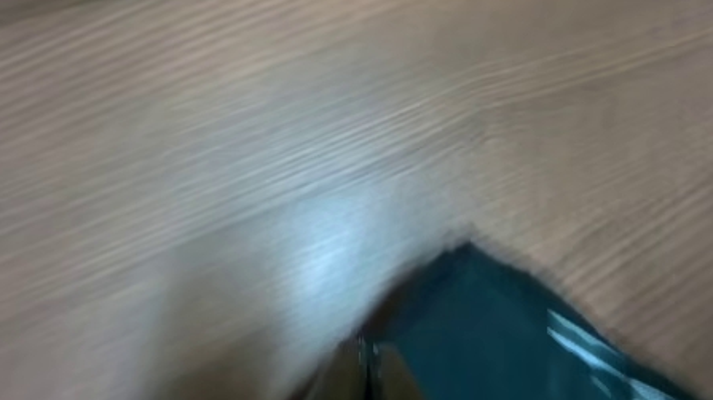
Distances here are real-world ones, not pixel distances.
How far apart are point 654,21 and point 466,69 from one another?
0.530 feet

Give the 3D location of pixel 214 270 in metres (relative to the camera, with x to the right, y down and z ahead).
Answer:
(-0.081, 0.040, 0.300)

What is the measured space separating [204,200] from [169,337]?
78 mm

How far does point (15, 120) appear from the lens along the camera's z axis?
0.298 m

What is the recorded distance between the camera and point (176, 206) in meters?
0.303

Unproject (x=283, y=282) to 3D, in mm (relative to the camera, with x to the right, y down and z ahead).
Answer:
(-42, 48, 304)

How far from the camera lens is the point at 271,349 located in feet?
0.972

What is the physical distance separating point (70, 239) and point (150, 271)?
0.154ft

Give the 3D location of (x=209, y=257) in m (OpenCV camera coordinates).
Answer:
(-0.084, 0.033, 0.301)

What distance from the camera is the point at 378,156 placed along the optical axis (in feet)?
1.071

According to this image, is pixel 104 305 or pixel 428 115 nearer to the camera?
pixel 104 305

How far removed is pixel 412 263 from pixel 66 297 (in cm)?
19.5

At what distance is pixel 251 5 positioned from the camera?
332 mm

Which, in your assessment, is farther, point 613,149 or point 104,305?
point 613,149

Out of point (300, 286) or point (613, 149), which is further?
point (613, 149)

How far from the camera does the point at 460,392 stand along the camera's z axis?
305 mm

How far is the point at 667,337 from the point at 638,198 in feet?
0.304

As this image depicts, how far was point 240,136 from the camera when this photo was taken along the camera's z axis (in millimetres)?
316

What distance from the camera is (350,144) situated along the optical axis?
32.5 cm

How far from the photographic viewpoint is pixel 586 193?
1.127ft

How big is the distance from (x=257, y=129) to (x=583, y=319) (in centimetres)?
23.7
